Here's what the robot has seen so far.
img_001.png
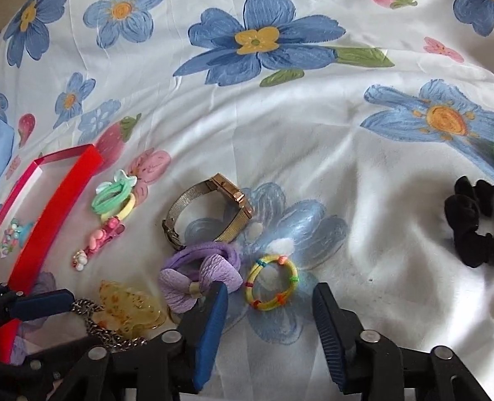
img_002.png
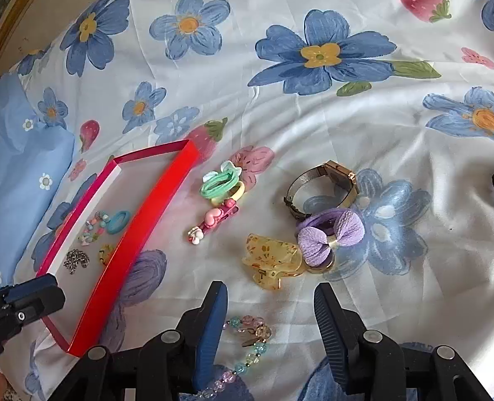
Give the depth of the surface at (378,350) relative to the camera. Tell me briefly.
It's roughly 6.2 centimetres from the lens.

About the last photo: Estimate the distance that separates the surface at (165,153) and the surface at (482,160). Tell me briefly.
My estimate is 38.5 centimetres.

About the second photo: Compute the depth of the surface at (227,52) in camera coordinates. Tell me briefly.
It's roughly 48.5 centimetres from the lens.

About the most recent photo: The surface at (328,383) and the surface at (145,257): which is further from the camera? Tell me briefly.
That would be the surface at (145,257).

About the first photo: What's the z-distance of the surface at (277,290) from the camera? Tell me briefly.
About 13.0 centimetres from the camera.

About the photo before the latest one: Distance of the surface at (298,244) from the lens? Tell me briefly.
Estimated at 14.4 centimetres.

